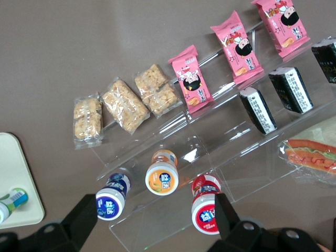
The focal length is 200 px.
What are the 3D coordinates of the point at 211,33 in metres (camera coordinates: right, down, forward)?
(0.089, -0.200, 0.433)

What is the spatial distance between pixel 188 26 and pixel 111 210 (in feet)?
1.304

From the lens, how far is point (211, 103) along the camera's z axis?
0.428 meters

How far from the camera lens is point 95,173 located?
0.525 metres

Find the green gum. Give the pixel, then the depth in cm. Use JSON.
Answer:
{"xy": [13, 200], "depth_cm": 50.9}

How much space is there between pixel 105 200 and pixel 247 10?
0.465 metres

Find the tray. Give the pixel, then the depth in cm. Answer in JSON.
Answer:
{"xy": [14, 168], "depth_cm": 53.2}

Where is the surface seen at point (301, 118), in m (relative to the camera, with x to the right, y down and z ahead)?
(0.210, -0.014, 0.322)

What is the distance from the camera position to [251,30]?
426mm

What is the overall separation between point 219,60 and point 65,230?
16.82 inches

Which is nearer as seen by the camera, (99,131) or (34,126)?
(99,131)

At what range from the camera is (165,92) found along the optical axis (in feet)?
1.364

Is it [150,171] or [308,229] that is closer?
[150,171]

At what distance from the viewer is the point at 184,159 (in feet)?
1.636

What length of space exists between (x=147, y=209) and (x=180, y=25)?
38.1 cm

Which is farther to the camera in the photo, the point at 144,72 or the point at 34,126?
the point at 34,126

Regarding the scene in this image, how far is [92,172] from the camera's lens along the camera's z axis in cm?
52.5

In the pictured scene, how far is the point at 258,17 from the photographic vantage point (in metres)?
0.421

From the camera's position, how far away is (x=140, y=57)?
0.453 metres
